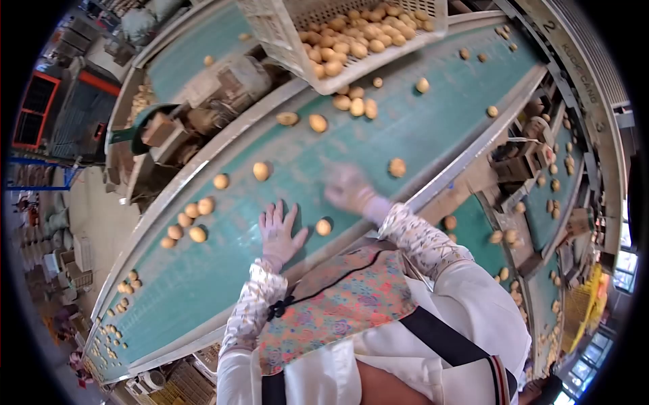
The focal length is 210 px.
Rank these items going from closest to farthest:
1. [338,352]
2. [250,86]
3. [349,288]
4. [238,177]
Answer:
[338,352] → [349,288] → [250,86] → [238,177]

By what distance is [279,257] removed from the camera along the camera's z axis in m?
0.464

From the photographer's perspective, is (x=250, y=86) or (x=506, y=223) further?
(x=506, y=223)

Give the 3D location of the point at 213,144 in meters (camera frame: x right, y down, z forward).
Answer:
(-0.312, -0.163, 0.509)

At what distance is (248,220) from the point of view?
580 millimetres

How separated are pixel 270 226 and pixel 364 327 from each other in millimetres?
368

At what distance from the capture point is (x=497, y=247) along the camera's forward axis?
75.1cm

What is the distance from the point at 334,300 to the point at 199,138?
22.03 inches

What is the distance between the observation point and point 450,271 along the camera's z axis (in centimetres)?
27.6

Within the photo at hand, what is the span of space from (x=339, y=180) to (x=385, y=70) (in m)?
0.410

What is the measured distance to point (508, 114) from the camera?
1.811 feet

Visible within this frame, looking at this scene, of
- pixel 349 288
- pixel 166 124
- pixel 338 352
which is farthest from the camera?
pixel 166 124

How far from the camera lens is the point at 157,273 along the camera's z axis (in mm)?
545

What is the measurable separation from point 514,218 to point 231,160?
1194 millimetres

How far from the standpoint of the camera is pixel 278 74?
23.18 inches

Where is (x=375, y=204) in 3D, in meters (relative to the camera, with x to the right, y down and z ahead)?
(0.108, 0.004, 0.443)

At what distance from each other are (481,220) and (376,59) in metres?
0.808

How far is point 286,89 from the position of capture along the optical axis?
50.9 centimetres

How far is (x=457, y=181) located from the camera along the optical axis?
67.7 cm

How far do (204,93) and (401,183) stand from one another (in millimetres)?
574

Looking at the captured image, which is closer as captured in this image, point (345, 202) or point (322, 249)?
point (345, 202)

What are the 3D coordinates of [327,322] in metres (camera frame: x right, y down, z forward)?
(0.002, 0.150, 0.230)

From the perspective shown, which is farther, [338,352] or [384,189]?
[384,189]
